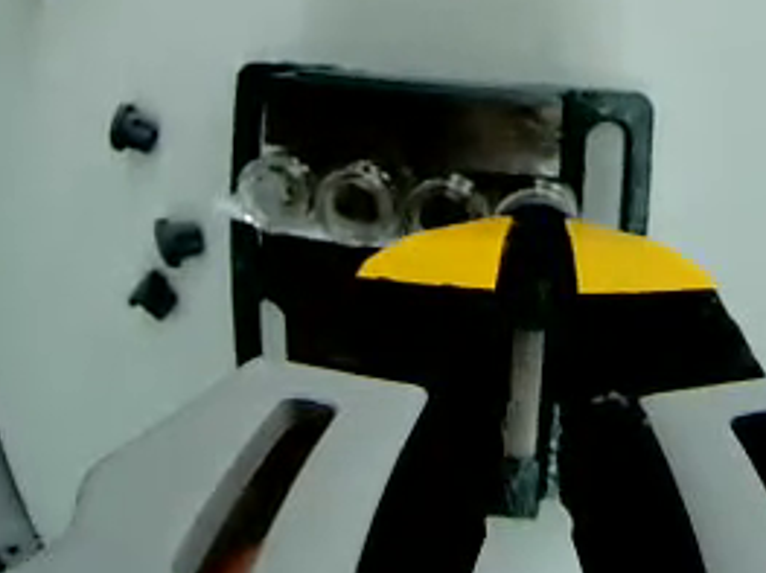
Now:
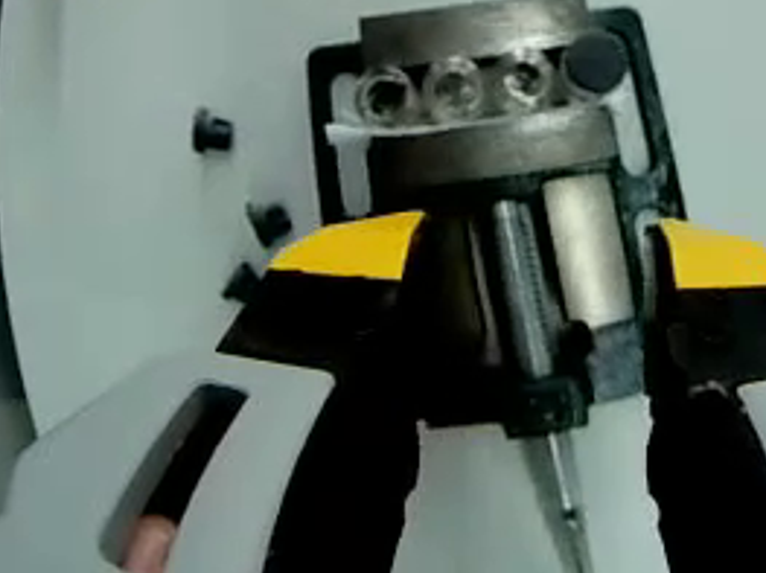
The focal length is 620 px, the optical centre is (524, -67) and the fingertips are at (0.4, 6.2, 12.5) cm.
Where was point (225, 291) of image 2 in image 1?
[131, 299]
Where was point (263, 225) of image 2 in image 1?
[170, 243]
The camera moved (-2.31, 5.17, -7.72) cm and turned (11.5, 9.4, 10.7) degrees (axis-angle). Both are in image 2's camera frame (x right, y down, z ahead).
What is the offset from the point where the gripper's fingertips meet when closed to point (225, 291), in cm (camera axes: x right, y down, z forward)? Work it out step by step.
Same point in image 1: (131, 299)
Lens distortion: too large to triangulate
Estimated depth ~ 18.8 cm
Right of the camera ~ -11.4 cm
Down from the camera ~ 13.7 cm
From the fingertips = (right, down, depth) - fingertips = (-11.4, 13.7, 18.8) - (0.4, 6.2, 12.5) = (-11.8, 7.5, 6.3) cm
Between the fingers? no
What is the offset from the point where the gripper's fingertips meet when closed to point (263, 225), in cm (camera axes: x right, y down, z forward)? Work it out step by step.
Same point in image 1: (170, 243)
Lens distortion: too large to triangulate
Estimated depth ~ 20.0 cm
Right of the camera ~ -9.8 cm
Down from the camera ~ 11.0 cm
From the fingertips = (right, down, depth) - fingertips = (-9.8, 11.0, 20.0) - (0.4, 6.2, 12.5) = (-10.2, 4.8, 7.5) cm
Between the fingers? no
